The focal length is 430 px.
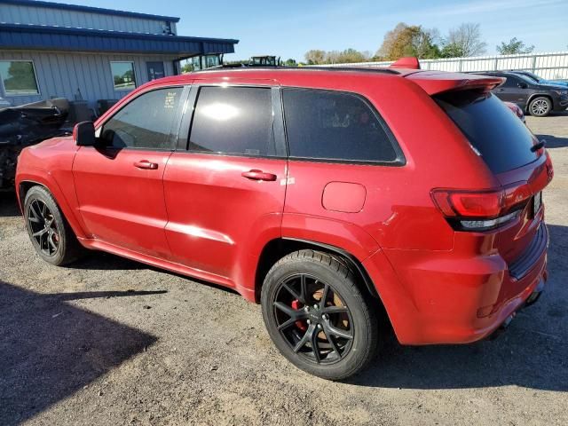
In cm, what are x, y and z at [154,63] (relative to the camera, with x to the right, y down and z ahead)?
(-521, -603, 1719)

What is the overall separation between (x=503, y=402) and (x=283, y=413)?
126 centimetres

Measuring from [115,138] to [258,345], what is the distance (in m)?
2.08

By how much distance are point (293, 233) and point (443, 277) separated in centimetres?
86

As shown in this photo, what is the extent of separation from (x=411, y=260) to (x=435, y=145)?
61 cm

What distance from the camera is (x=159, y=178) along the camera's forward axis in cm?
320

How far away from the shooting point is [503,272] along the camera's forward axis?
2.16 meters

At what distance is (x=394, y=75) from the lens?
242cm

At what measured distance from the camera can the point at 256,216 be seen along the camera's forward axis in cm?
269

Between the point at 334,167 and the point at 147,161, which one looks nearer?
the point at 334,167

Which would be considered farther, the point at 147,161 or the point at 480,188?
the point at 147,161

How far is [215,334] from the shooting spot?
3164mm

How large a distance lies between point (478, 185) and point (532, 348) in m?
1.52

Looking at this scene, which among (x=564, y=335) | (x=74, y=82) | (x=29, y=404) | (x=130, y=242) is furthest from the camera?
(x=74, y=82)

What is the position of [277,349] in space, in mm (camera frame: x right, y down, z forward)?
(-46, 943, 2951)

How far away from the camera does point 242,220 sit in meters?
2.79

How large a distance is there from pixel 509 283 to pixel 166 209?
2.34 meters

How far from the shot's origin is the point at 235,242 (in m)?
2.89

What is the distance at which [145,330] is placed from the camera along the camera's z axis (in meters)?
3.21

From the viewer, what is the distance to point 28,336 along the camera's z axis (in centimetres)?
319

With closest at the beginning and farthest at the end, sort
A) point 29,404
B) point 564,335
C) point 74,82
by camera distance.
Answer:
point 29,404
point 564,335
point 74,82

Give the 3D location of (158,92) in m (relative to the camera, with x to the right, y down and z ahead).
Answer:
(-1.00, -0.95, 3.38)

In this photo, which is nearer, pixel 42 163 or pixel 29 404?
pixel 29 404
